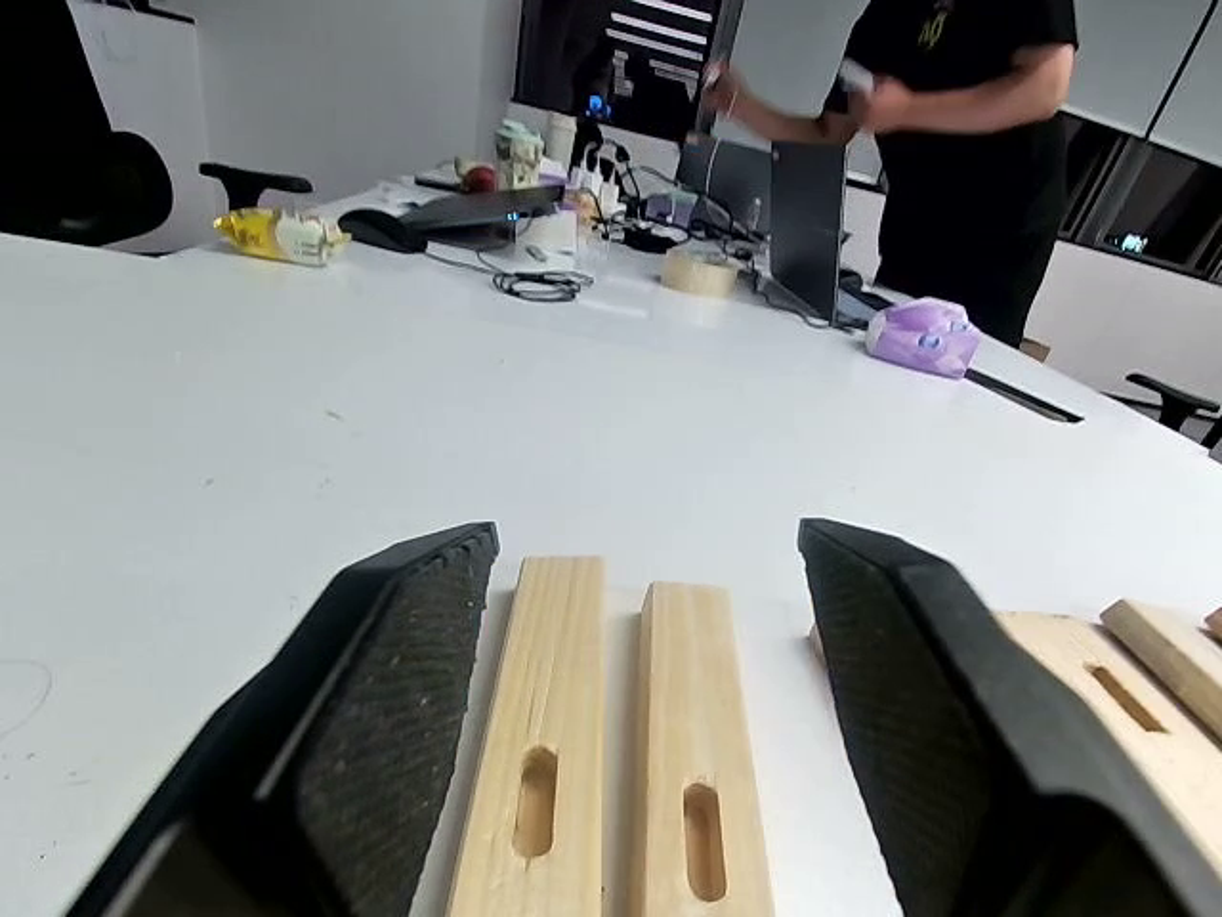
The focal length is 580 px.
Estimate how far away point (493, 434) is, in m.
0.36
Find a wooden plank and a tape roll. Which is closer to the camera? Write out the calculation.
Wooden plank: at (531, 839), depth ≈ 14.8 cm
Tape roll: at (690, 272), depth ≈ 83.6 cm
Compare the depths: 14.8 < 83.6
Answer: wooden plank
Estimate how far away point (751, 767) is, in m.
0.17
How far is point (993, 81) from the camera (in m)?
1.02
